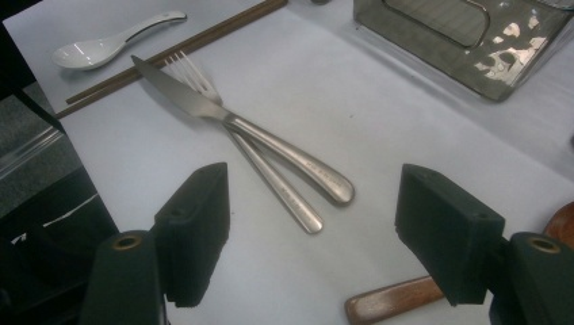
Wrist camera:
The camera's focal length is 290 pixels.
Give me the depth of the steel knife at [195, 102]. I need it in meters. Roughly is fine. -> 0.24 meters
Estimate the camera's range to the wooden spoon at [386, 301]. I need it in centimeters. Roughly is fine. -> 16 centimeters
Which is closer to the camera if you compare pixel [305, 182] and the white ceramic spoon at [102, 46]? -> Pixel [305, 182]
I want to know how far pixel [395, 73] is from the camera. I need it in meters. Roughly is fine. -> 0.24 meters
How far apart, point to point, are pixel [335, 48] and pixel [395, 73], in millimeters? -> 60 millimeters
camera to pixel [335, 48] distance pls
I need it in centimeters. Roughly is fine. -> 27 centimeters
